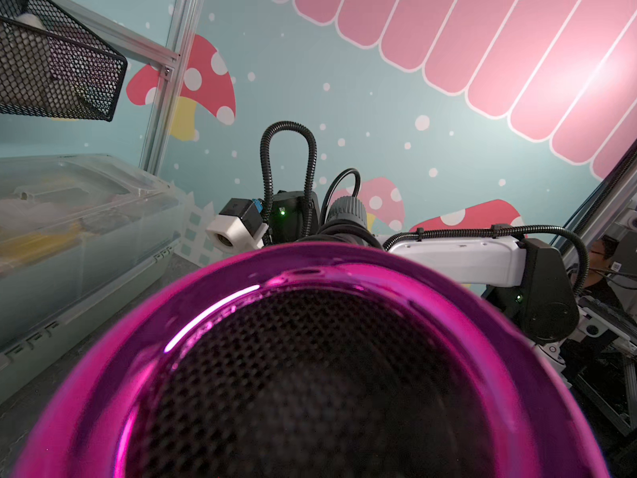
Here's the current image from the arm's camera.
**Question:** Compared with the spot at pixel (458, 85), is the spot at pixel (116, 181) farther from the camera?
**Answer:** no

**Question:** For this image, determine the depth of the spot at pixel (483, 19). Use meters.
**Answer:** 0.531 m

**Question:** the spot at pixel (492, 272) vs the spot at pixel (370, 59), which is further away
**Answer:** the spot at pixel (370, 59)

